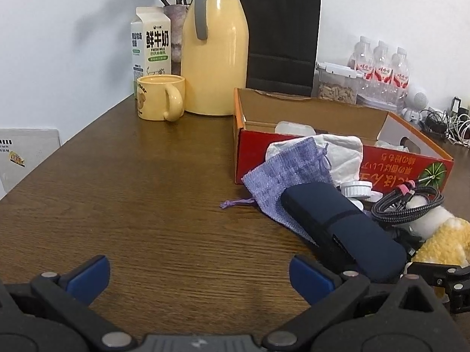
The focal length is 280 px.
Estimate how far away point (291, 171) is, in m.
0.29
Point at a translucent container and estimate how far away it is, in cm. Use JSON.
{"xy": [339, 81], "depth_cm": 58.5}
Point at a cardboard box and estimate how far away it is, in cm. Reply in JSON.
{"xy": [259, 112], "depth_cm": 50.7}
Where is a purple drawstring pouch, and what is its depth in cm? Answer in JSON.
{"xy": [303, 163], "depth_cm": 28.7}
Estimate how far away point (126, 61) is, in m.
0.77
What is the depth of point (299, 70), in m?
0.61
